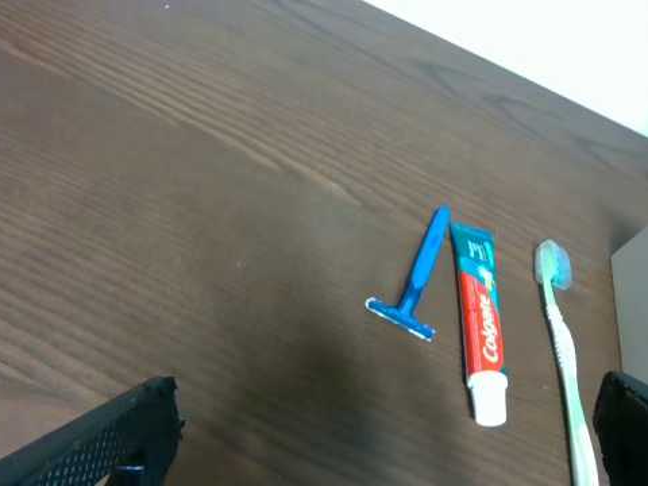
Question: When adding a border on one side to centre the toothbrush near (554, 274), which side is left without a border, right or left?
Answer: left

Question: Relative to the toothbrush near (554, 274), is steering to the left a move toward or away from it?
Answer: away from

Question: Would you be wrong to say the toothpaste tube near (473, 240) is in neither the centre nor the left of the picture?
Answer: no

